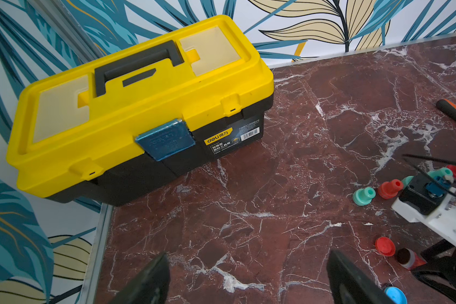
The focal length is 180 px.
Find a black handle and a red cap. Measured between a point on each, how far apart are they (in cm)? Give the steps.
Black handle: at (125, 65), depth ≈ 27.6 cm
Red cap: at (385, 245), depth ≈ 29.4 cm
Difference across the image ≈ 48.6 cm
Depth difference = 29.4 − 27.6 = 1.8 cm
Distance = √(difference across the image² + depth difference²) = √(48.6² + 1.8²) = 48.6 cm
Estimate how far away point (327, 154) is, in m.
0.377
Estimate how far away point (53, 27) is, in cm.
36.3
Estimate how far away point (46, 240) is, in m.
0.300
